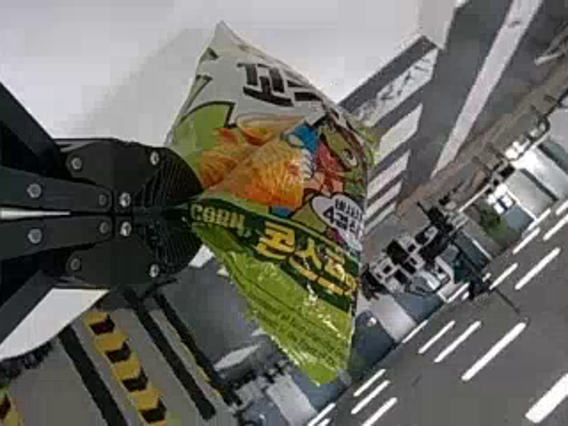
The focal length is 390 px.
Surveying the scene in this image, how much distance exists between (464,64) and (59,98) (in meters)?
3.478

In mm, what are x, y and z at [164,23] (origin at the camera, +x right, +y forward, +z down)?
(-97, 324, -155)

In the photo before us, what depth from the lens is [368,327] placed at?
44.976 feet

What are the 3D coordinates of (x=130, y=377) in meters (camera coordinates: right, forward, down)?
(-0.818, 2.157, 0.885)

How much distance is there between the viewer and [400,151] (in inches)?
153.59

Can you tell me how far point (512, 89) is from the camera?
16.704 feet

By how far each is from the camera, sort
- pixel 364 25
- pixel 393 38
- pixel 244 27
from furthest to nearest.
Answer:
1. pixel 393 38
2. pixel 364 25
3. pixel 244 27

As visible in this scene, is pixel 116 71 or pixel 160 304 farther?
pixel 160 304

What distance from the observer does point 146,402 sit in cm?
210.7

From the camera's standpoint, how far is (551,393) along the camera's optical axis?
323.7cm

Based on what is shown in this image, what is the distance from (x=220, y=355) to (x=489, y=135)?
18.986 feet

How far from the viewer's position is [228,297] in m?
3.917

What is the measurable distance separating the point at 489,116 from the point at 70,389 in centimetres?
589.6

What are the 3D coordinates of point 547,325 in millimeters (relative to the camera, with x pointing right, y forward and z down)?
(3507, 4784, 1506)

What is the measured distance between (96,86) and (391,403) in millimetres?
8564

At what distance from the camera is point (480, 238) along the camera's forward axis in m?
12.885

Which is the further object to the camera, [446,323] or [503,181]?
[503,181]

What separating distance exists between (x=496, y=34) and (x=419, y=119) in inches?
36.12

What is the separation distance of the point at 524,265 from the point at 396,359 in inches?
189.53

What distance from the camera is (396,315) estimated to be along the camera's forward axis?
44.349 ft

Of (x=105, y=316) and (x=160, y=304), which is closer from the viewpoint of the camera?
(x=105, y=316)

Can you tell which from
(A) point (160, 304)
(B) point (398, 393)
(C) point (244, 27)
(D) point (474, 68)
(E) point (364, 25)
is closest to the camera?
(C) point (244, 27)

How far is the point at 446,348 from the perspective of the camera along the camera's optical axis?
7.906 meters
